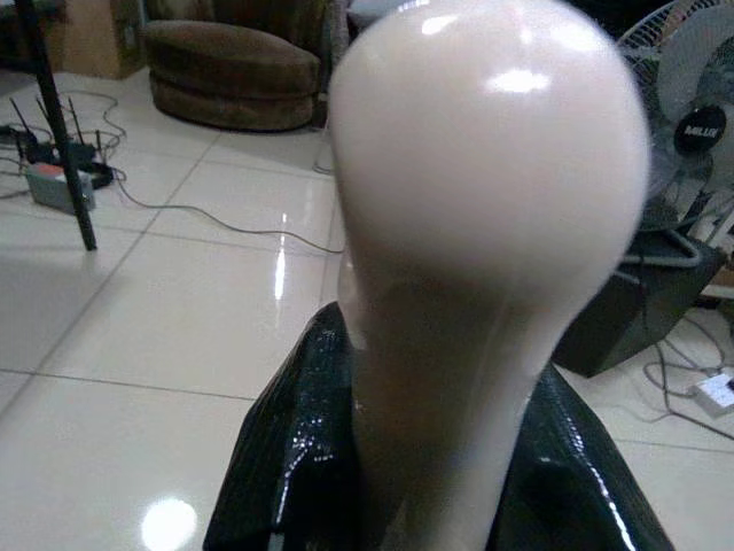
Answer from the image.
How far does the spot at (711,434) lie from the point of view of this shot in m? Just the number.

1.029

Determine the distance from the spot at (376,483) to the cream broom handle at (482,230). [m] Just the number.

0.036

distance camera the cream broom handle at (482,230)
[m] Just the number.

0.057

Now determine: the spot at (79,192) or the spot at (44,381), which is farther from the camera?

spot at (79,192)

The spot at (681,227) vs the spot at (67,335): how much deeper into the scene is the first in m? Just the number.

0.170

